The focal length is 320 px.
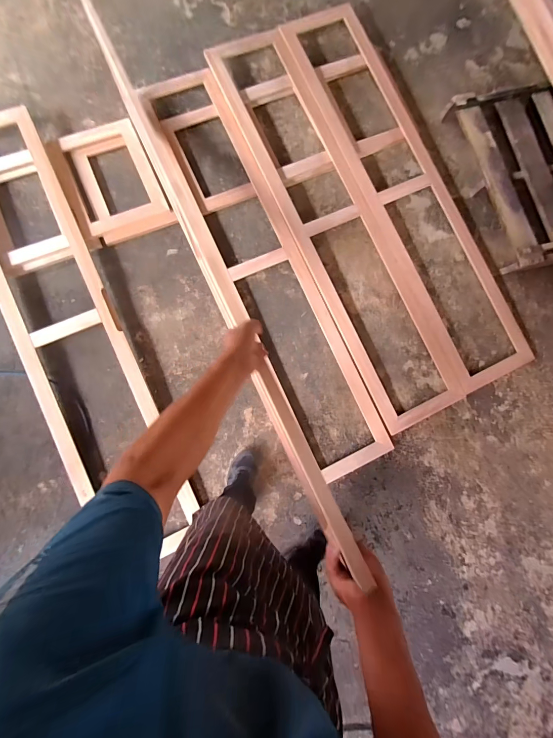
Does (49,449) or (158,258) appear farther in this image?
(158,258)

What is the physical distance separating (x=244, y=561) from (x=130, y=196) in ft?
5.017

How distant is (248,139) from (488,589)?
2216 millimetres

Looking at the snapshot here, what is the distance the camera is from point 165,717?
0.182 meters

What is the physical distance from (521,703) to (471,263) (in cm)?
186.3

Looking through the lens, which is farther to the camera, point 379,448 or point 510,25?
point 510,25

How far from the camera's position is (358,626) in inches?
18.23

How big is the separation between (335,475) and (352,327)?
63.0cm

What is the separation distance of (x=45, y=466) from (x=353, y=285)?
4.830ft

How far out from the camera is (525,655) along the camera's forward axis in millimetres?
1346

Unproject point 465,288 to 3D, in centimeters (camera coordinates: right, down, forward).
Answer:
(87.5, -37.3, 147.7)

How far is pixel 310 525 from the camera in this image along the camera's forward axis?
128.6cm

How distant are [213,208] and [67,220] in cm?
60.6

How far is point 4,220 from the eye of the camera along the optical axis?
4.479 feet

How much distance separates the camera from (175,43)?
59.97 inches

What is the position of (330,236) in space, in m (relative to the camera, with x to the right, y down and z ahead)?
(0.249, -0.610, 1.476)

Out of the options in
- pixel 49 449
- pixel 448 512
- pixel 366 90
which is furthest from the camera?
pixel 366 90

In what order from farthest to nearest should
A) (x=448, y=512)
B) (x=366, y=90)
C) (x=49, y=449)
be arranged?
(x=366, y=90)
(x=448, y=512)
(x=49, y=449)

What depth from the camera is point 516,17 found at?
155.2 centimetres

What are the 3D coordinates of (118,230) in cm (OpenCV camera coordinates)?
(-69.0, -60.8, 141.3)

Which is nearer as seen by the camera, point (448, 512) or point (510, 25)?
point (448, 512)

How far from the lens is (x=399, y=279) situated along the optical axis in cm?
144.4

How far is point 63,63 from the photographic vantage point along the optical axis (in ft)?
4.830
